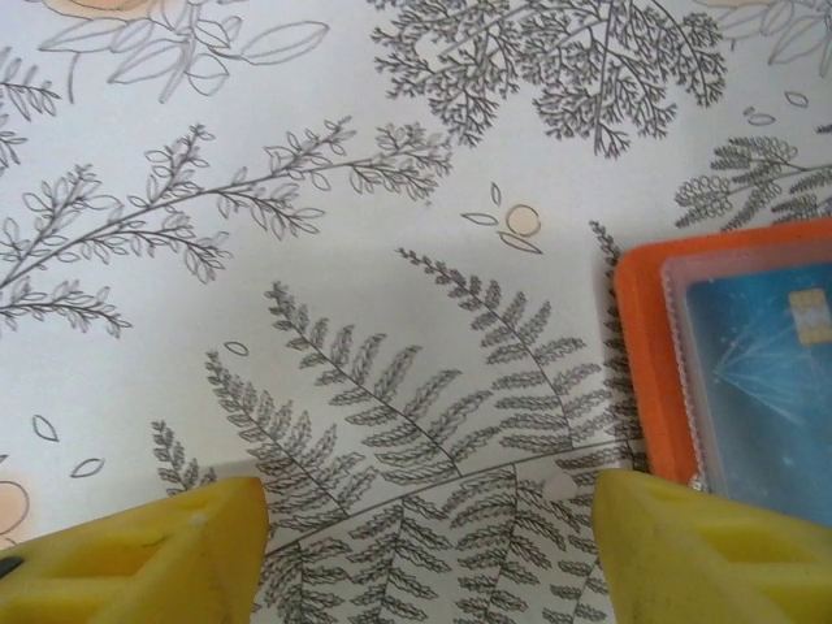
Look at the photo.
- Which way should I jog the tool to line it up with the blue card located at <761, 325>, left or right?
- The blue card located at <761, 325>? right.
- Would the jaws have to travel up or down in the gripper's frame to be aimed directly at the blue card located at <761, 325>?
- It's up.
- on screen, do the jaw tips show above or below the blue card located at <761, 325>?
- The jaw tips appear below the blue card located at <761, 325> in the image.
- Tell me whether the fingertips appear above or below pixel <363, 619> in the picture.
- The fingertips appear above pixel <363, 619> in the picture.
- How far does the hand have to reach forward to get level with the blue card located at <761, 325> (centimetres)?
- Approx. 2.0 centimetres.
